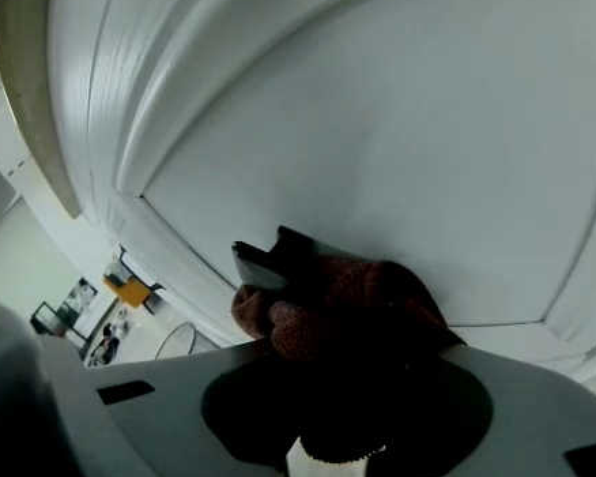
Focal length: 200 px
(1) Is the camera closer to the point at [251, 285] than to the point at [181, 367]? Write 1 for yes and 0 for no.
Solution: 0
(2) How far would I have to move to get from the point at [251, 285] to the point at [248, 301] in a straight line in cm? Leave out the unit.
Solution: 0.9
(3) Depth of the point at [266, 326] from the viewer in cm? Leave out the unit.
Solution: 10.8
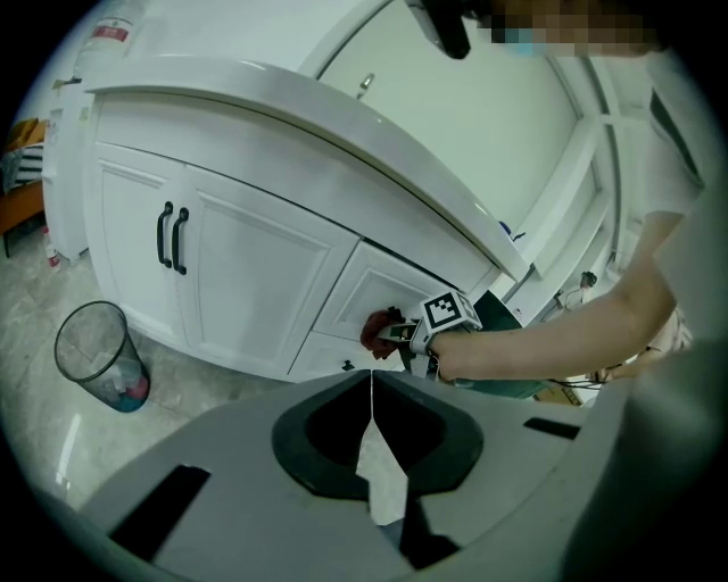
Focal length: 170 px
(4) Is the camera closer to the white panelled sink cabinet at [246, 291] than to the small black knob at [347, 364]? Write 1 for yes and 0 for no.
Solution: 1
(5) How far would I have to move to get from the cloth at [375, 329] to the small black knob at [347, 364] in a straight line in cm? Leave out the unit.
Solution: 16.5
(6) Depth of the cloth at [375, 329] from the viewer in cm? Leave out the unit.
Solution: 35.7
